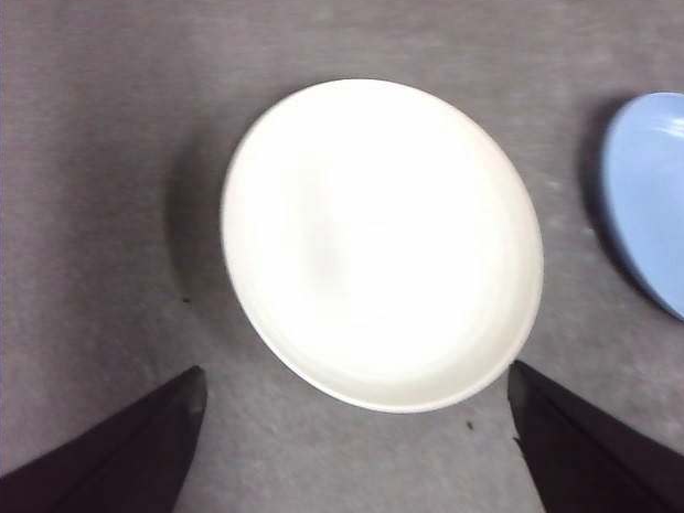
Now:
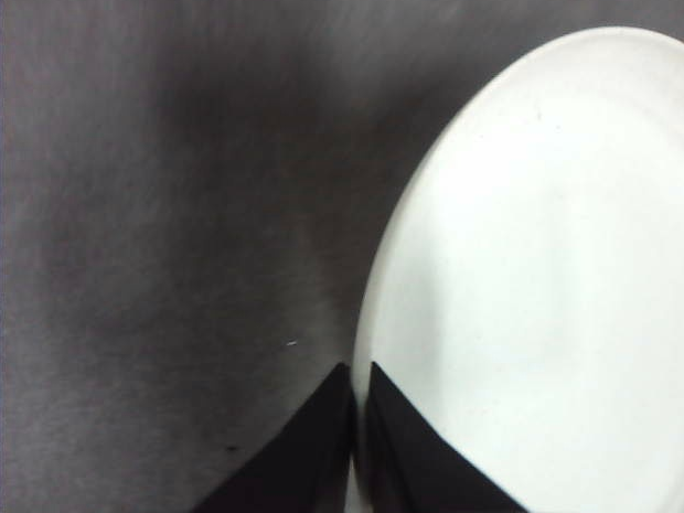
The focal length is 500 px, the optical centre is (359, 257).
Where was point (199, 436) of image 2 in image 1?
[164, 293]
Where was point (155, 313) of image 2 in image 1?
[125, 205]
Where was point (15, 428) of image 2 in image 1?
[16, 287]
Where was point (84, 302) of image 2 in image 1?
[69, 196]
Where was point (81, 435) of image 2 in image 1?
[70, 292]
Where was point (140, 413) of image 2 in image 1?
[117, 276]
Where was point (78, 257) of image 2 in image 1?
[63, 163]
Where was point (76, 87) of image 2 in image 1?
[58, 42]
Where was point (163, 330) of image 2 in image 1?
[133, 217]
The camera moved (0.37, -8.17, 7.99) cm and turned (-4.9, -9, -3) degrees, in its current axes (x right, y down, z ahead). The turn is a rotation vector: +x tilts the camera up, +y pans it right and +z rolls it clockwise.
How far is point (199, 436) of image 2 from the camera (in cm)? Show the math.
In image 1: (164, 293)
Lens distortion: small
With the camera's turn undone = (164, 293) rotated by (4.9, 9, 3) degrees = (250, 242)
Shift in y = 242 - 436 = -194 px
Pixels from centre = 242 - 257 = -15 px
Depth = (focal length * move down - pixels from centre * move ahead) / shift = (500 * (-8.17) - (-15) * 7.99) / (-194) = (-4085 - (-119.85)) / (-194) = -3965.15 / (-194) = 20.4 cm
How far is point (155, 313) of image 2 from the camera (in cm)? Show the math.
In image 1: (125, 205)
Lens distortion: small
With the camera's turn undone = (125, 205) rotated by (4.9, 9, 3) degrees = (216, 156)
Shift in y = 156 - 313 = -157 px
Pixels from centre = 156 - 257 = -101 px
Depth = (focal length * move down - pixels from centre * move ahead) / shift = (500 * (-8.17) - (-101) * 7.99) / (-157) = (-4085 - (-806.99)) / (-157) = -3278.01 / (-157) = 20.9 cm
